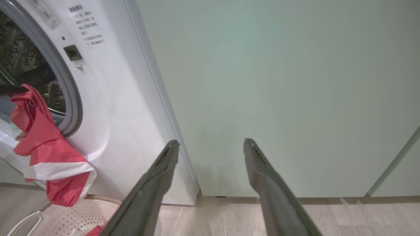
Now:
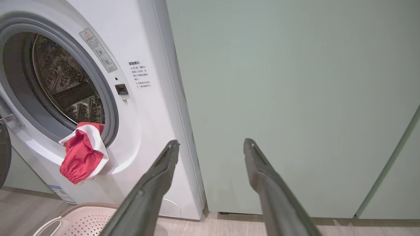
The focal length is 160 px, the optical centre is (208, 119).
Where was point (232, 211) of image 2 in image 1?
[228, 195]
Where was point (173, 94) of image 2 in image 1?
[139, 54]
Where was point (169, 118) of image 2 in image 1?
[138, 87]
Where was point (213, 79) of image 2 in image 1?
[190, 24]
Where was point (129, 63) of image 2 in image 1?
[70, 10]
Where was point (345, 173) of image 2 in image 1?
[363, 147]
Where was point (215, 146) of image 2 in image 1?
[202, 122]
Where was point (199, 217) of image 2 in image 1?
[193, 202]
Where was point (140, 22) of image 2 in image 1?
out of view
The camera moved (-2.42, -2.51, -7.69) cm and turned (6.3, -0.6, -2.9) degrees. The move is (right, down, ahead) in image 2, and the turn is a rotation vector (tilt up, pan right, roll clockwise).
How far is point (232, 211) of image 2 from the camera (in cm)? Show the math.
In image 1: (228, 195)
Lens distortion: small
Without the rotation = (228, 195) rotated by (-6.3, 0.6, 2.9) degrees = (226, 219)
Parallax in y = 219 - 211 = 8 px, too small to triangulate
Estimated depth ≈ 48.4 cm
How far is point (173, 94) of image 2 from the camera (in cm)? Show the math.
In image 1: (139, 54)
Lens distortion: small
Without the rotation = (139, 54) rotated by (-6.3, 0.6, 2.9) degrees = (146, 71)
Parallax in x = 146 - 173 = -27 px
Pixels from centre = 146 - 208 = -62 px
Depth = (focal length * move right - pixels from centre * move ahead) / parallax = (160 * (-2.42) - (-62) * (-7.69)) / (-27) = (-387.2 - 476.78) / (-27) = -863.98 / (-27) = 32.0 cm
